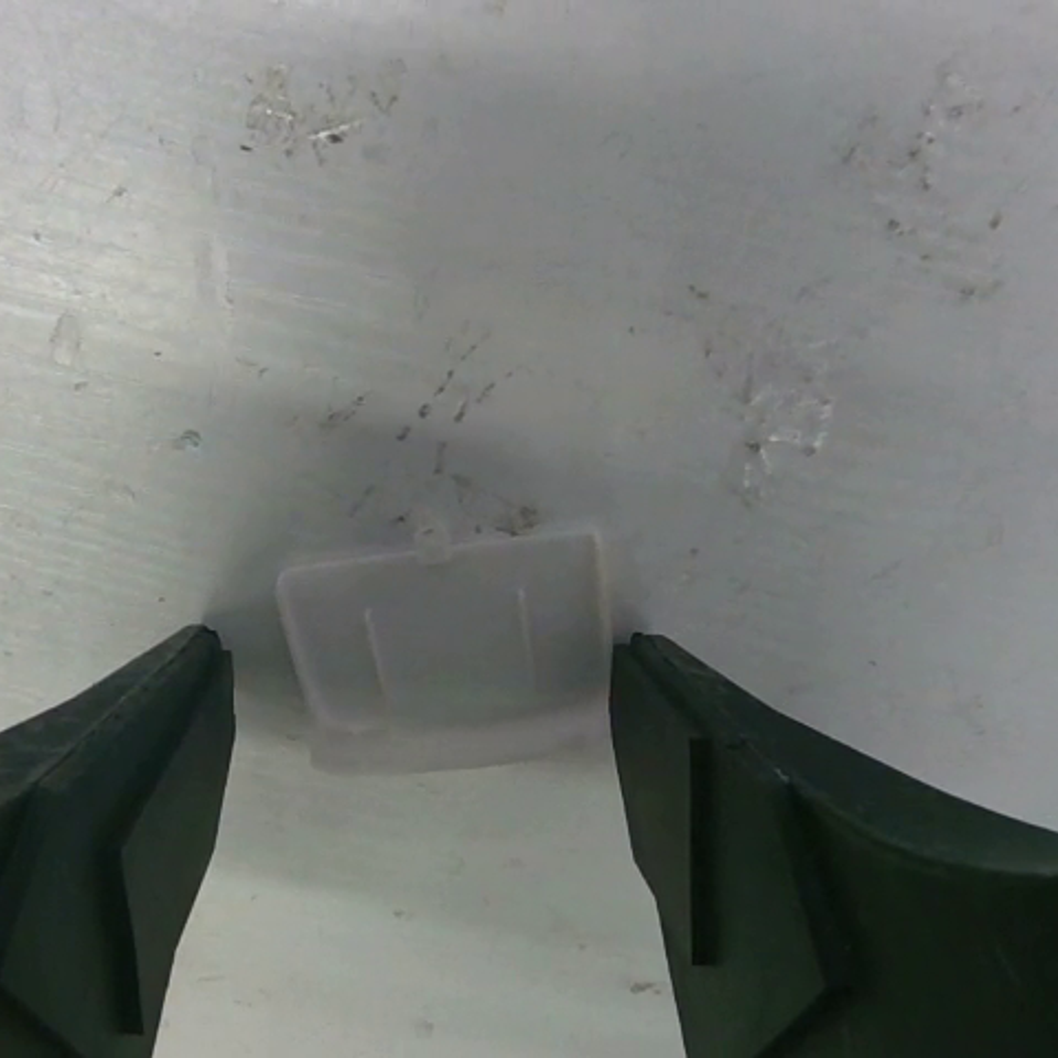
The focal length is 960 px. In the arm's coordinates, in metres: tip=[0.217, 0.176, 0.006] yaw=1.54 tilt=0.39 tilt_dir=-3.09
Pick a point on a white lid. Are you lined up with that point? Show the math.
White lid: pixel (448, 638)
Where the gripper would land: (419, 642)
Error right in the picture ≈ 0.004 m
Error up in the picture ≈ 0.001 m
Picture right, in the arm's axes = (cos(yaw), sin(yaw)) = (cos(1.54), sin(1.54)) = (0.031, 1.000)
Picture up, in the arm's axes = (-sin(yaw), cos(yaw)) = (-1.000, 0.031)
Move = error right * picture right + error up * picture up = 0.004 * (0.031, 1.000) + 0.001 * (-1.000, 0.031) = (-0.001, 0.004) m
Goal = tip + move = (0.217, 0.176) + (-0.001, 0.004) = (0.216, 0.180) m
Distance to move = sqrt((-0.001)^2 + 0.004^2) = 0.004 m
Lined up (within 0.02 m)? 0.004 < 0.02, so yes
